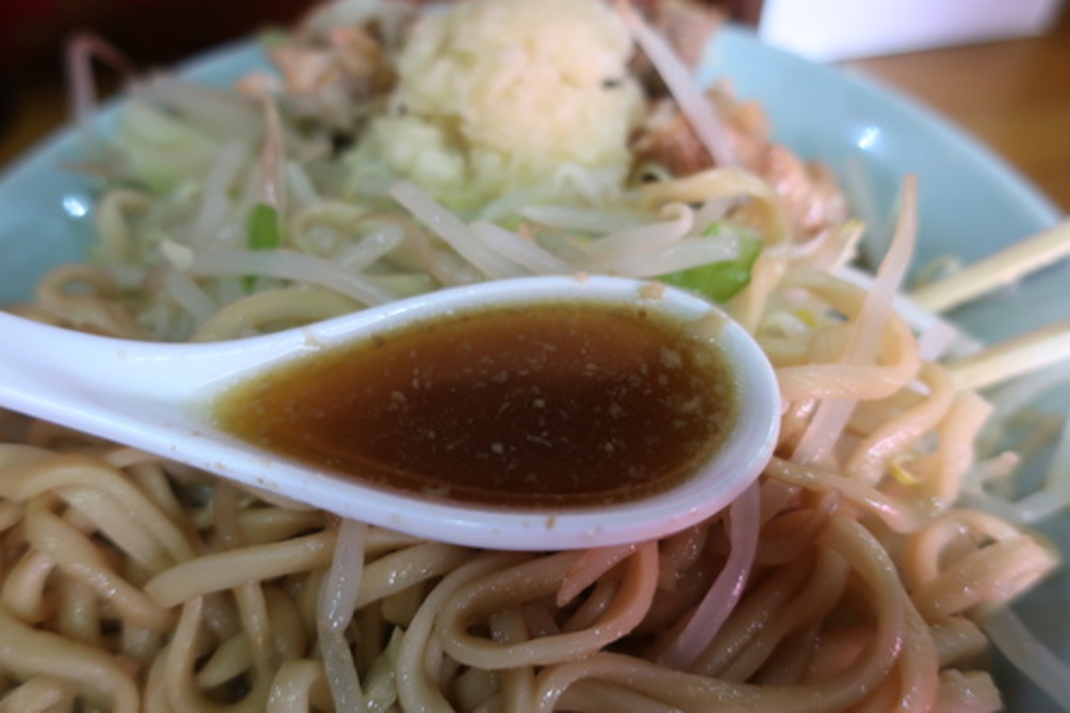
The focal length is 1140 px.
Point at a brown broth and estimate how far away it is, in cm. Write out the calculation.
Position in the image: (501, 405)
Edges: (215, 414), (737, 401)
Size in pixels = √((737 − 215)² + (414 − 401)²) = 522 px
Physical size ≈ 6.5 cm
Depth = focal length × physical size / size in pixels = 1140 × 6.5 / 522 = 14.2 cm
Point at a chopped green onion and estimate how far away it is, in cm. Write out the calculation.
Position in the image: (720, 272)
Edges: (666, 283), (760, 251)
Size in pixels = √((760 − 666)² + (283 − 251)²) = 99 px
Physical size ≈ 1.4 cm
Depth = focal length × physical size / size in pixels = 1140 × 1.4 / 99 = 16.1 cm
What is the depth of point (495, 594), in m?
0.137
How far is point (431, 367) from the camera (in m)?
0.147
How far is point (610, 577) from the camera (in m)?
0.138
